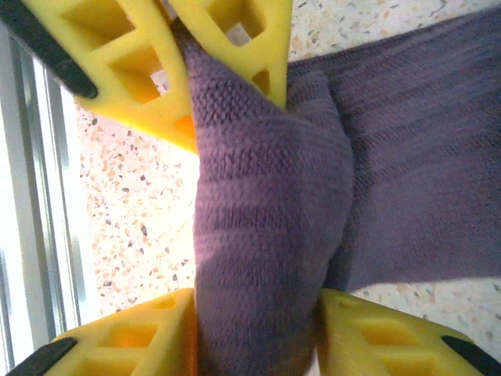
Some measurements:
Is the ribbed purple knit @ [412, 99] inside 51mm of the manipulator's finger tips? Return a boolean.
False

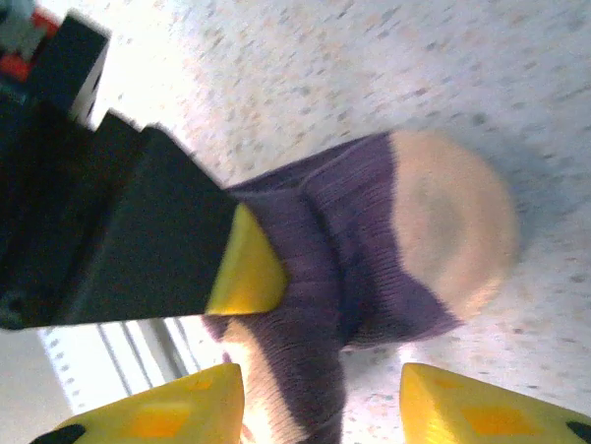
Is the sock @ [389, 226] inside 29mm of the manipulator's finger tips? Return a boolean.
False

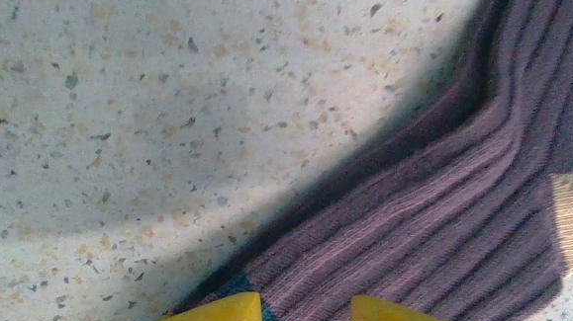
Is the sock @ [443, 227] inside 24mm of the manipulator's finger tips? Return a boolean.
False

